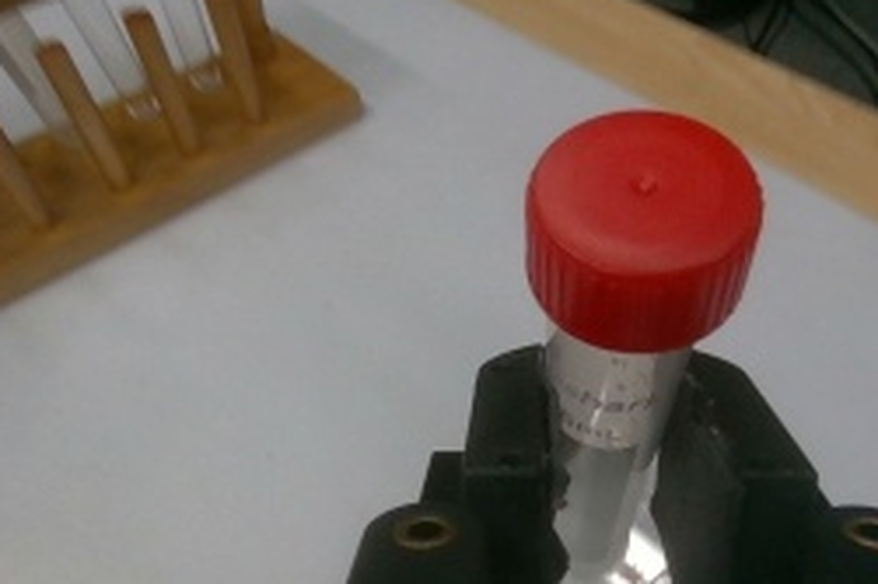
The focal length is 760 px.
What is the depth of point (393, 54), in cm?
36.8
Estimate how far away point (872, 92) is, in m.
1.387
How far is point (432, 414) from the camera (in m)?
0.249
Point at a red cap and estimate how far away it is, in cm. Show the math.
Position in the image: (641, 190)
Endpoints: (645, 113), (645, 351)
Span in pixels = 351 - 113 = 238 px
Real span: about 1.9 cm
Depth = focal length * real span / span in pixels = 760 * 1.9 / 238 = 6.1 cm
